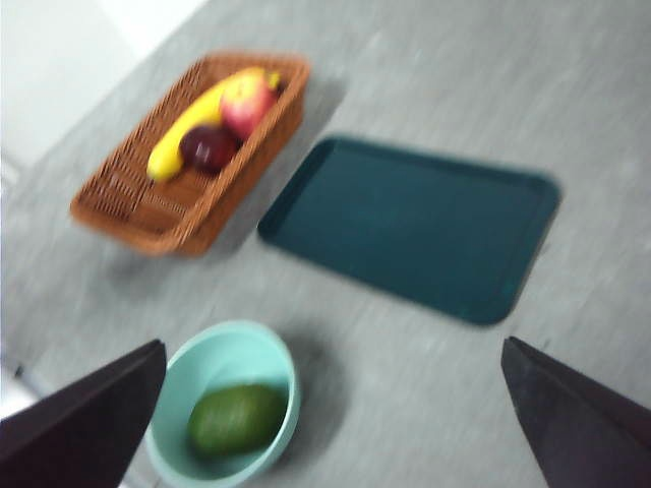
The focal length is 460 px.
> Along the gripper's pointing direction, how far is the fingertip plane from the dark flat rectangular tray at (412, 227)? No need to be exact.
About 307 mm
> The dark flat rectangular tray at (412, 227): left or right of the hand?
Right
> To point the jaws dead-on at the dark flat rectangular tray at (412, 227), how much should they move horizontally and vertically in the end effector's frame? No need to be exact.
Right: 75 mm; down: 72 mm
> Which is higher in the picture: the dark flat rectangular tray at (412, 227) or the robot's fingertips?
The dark flat rectangular tray at (412, 227)
